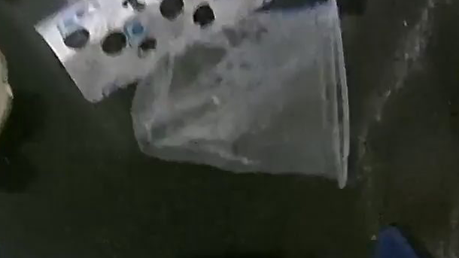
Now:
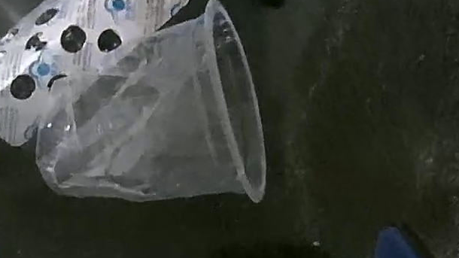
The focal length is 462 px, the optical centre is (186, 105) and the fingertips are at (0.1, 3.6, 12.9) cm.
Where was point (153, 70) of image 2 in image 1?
[252, 48]
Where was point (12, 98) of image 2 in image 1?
[101, 52]
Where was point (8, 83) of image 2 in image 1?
[101, 36]
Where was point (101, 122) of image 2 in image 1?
[200, 88]
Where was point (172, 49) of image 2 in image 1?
[274, 33]
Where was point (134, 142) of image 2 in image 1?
[231, 112]
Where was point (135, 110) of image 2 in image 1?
[234, 83]
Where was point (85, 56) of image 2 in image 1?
[179, 25]
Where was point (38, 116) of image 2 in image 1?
[119, 75]
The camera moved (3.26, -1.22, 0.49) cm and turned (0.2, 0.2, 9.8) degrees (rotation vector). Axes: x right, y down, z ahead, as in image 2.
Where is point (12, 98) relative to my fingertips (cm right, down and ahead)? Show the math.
Same point in image 1: (101, 52)
Lens distortion: too large to triangulate
Depth by eye ≈ 18.1 cm
Right of the camera ≈ -7.2 cm
Down from the camera ≈ -0.3 cm
Offset = (right, down, depth) − fingertips = (-7.2, -0.3, 18.1) − (0.1, 3.6, 12.9) = (-7.3, -3.9, 5.2) cm
Between the fingers? no
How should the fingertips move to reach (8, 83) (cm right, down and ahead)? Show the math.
Same point in image 1: (101, 36)
Lens distortion: too large to triangulate
Depth by eye ≈ 17.8 cm
Right of the camera ≈ -7.2 cm
Down from the camera ≈ -0.9 cm
Offset = (right, down, depth) − fingertips = (-7.2, -0.9, 17.8) − (0.1, 3.6, 12.9) = (-7.3, -4.5, 4.9) cm
Between the fingers? no
